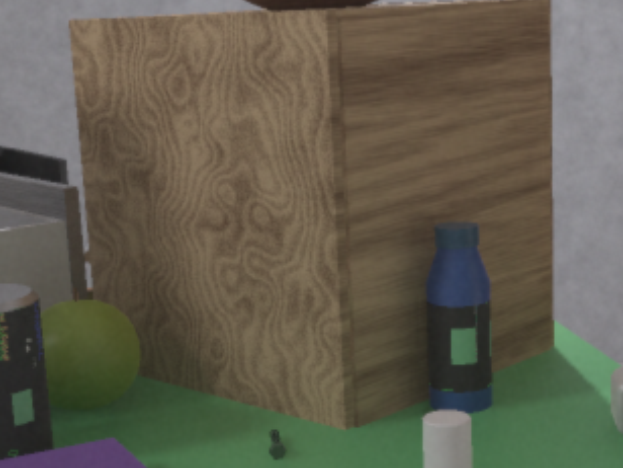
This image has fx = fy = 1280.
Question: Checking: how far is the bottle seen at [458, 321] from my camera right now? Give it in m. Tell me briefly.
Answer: Around 0.85m.

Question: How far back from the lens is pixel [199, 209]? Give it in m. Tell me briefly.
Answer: Maybe 0.91m.

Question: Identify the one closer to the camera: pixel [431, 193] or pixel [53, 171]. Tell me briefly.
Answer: The nearer one is pixel [431, 193].

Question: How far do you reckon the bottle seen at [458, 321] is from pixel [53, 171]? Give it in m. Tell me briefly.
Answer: I'd say 1.62m.

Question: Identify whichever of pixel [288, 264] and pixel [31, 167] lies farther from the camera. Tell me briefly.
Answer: Pixel [31, 167] sits farther back.

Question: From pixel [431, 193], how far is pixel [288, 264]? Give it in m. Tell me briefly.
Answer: Somewhere around 0.11m.

